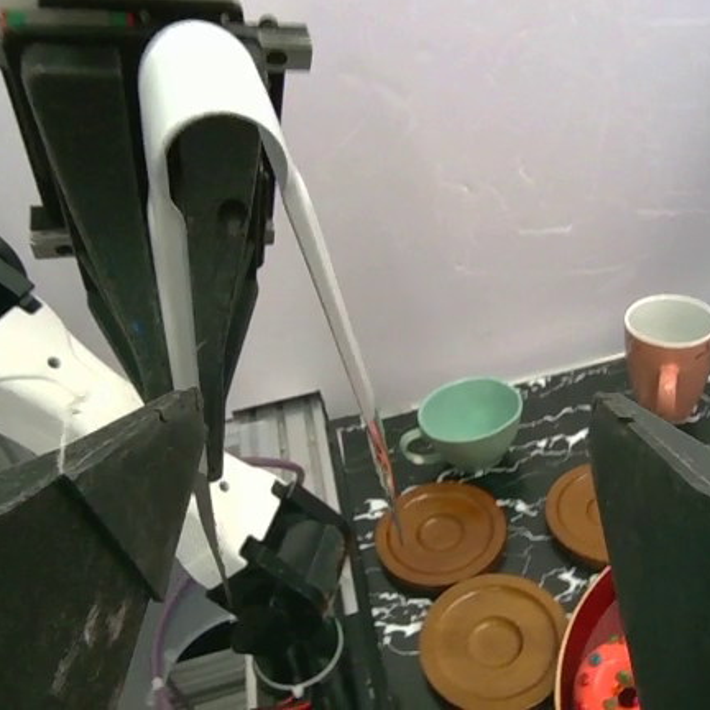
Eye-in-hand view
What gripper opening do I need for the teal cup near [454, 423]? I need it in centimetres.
About 9.3 cm, judging by the image.
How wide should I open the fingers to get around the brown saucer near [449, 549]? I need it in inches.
About 4.2 in across.
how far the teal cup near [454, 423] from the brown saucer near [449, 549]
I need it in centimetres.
roughly 13.3 cm
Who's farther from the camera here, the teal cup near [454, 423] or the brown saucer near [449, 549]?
The teal cup is deeper.
